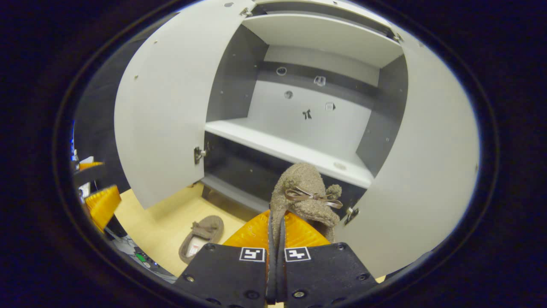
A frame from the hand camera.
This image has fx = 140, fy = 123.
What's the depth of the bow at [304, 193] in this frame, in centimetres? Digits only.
14.9
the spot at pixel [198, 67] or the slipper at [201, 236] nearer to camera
spot at pixel [198, 67]
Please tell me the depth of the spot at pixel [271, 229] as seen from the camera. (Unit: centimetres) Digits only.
10.1
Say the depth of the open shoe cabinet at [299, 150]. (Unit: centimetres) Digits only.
34.3
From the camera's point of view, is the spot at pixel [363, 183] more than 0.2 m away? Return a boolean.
true
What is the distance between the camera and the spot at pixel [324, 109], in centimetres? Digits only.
47.9
